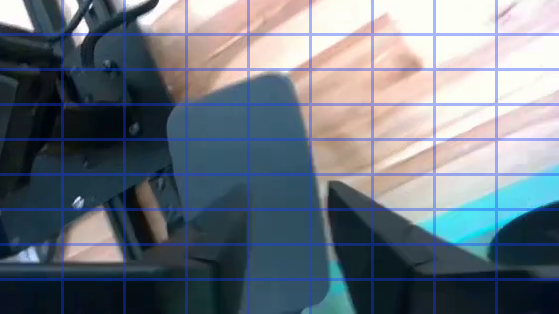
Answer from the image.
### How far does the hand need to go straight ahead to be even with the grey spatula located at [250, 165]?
It's 2.2 inches.

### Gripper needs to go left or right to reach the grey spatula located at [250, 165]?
Looks like left.

